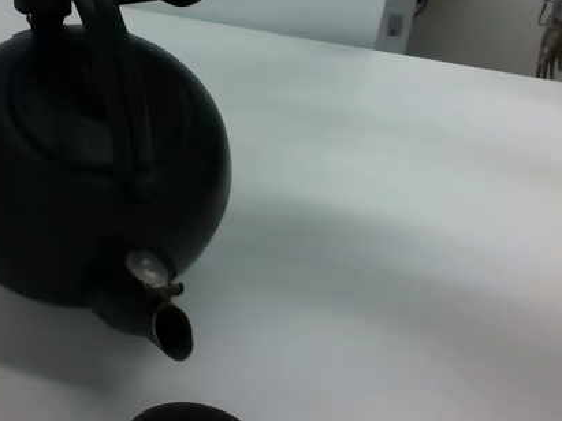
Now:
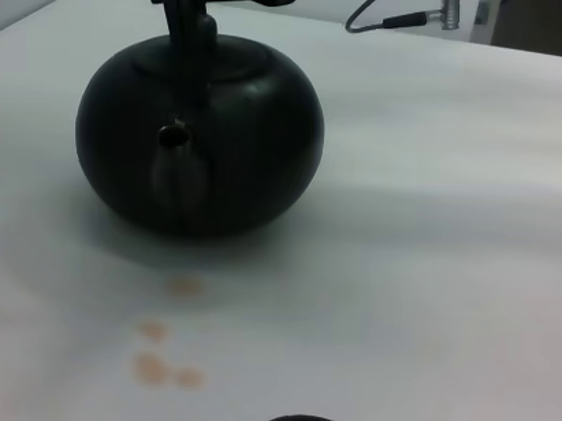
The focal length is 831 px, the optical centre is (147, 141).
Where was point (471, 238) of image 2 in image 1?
[362, 235]
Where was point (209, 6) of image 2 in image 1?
[126, 9]
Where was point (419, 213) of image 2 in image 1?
[315, 211]
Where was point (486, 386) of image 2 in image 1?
[367, 374]
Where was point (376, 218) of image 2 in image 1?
[275, 215]
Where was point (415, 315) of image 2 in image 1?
[305, 308]
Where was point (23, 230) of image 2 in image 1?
out of view
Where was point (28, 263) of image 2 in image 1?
out of view
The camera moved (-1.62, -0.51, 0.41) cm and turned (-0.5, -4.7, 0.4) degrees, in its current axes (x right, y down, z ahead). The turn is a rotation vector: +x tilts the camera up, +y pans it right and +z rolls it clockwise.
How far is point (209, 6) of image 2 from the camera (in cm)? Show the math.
Same point in image 1: (126, 9)
Lens distortion: small
Corrected for the turn = (126, 9) rotated by (0.5, 4.7, -0.4) degrees = (193, 1)
Parallax in x = 193 − 209 = -16 px
Pixels from centre = 193 − 147 = 46 px
Depth = (focal length × move right − pixels from centre × move ahead) ÷ parallax = (831 × (-1.62) − 46 × 0.41) ÷ (-16) = (-1346.22 − 18.86) ÷ (-16) = -1365.08 ÷ (-16) = 85.3 cm
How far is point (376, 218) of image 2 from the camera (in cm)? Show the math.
Same point in image 1: (275, 215)
Lens distortion: small
Corrected for the turn = (275, 215) rotated by (0.5, 4.7, -0.4) degrees = (346, 208)
Parallax in x = 346 − 376 = -30 px
Pixels from centre = 346 − 147 = 199 px
Depth = (focal length × move right − pixels from centre × move ahead) ÷ parallax = (831 × (-1.62) − 199 × 0.41) ÷ (-30) = (-1346.22 − 81.59) ÷ (-30) = -1427.81 ÷ (-30) = 47.6 cm
